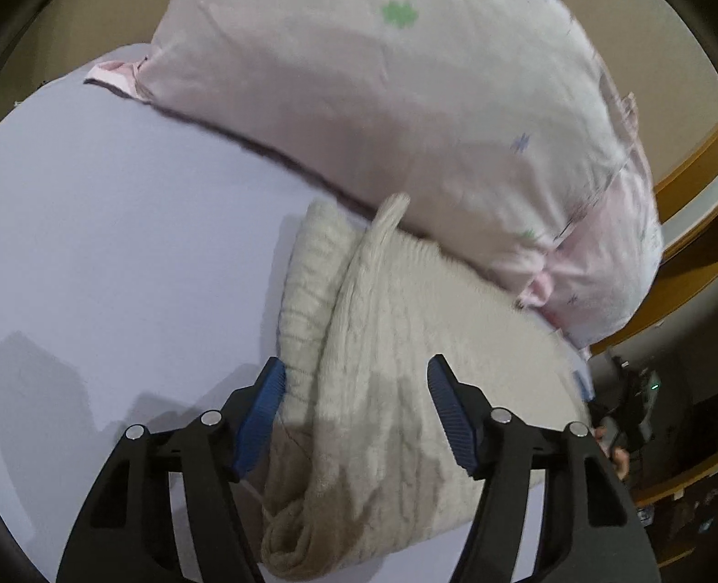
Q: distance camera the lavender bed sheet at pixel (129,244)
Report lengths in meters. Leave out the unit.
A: 0.102
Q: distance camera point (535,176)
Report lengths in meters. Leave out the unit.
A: 0.206
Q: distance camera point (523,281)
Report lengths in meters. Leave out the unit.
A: 0.327
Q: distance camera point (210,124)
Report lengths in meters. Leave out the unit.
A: 0.163
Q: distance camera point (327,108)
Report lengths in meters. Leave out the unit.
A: 0.154
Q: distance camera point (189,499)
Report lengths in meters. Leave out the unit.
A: 0.042
